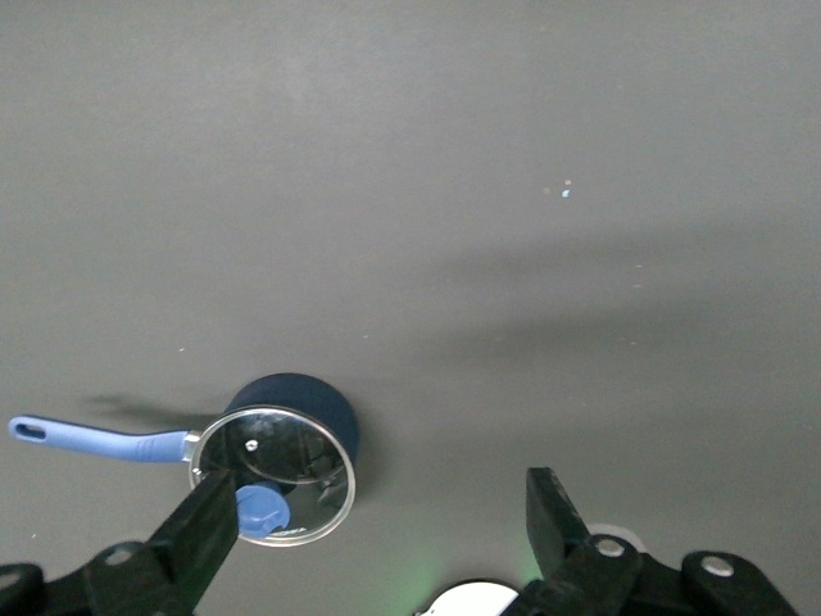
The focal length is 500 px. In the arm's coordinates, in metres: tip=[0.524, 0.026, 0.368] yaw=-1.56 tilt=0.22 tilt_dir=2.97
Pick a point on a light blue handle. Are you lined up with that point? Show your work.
Light blue handle: pixel (163, 445)
Going straight down, the gripper lands at: (418, 265)
Offset right in the picture ≈ -0.271 m
Offset up in the picture ≈ -0.176 m
Picture right, in the arm's axes = (cos(yaw), sin(yaw)) = (cos(-1.56), sin(-1.56)) = (0.011, -1.000)
Picture up, in the arm's axes = (-sin(yaw), cos(yaw)) = (1.000, 0.011)
Move = offset right × picture right + offset up × picture up = -0.271 × (0.011, -1.000) + (-0.176) × (1.000, 0.011) = (-0.179, 0.269) m
Target = tip + move = (0.524, 0.026) + (-0.179, 0.269) = (0.345, 0.295) m
Length of the move = √((-0.179)² + 0.269²) = 0.323 m
Lined up (within 0.02 m)? 0.323 ≥ 0.02, so no
